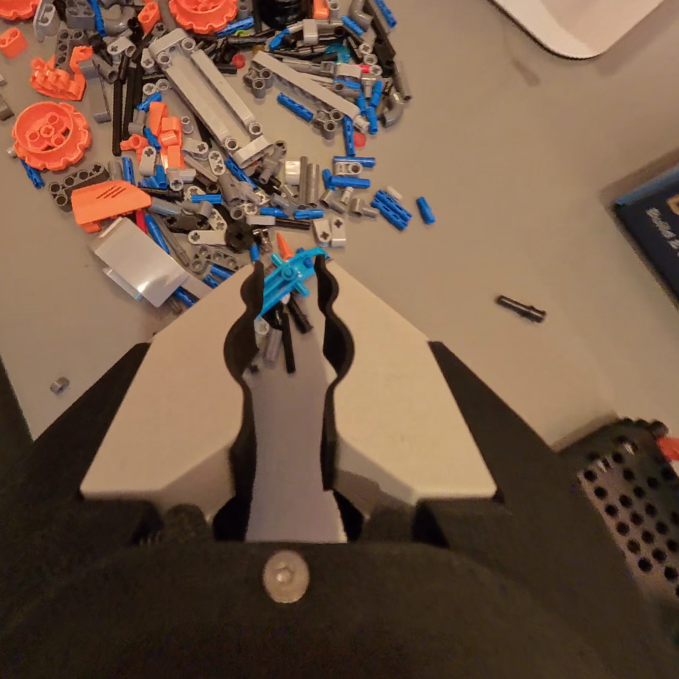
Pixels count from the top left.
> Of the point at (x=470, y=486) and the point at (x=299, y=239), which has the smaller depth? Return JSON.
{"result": "point at (x=470, y=486)"}
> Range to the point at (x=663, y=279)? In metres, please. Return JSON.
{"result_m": 0.246}
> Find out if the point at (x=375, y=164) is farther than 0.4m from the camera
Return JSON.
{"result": false}
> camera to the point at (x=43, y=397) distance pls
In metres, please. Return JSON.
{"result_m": 0.184}
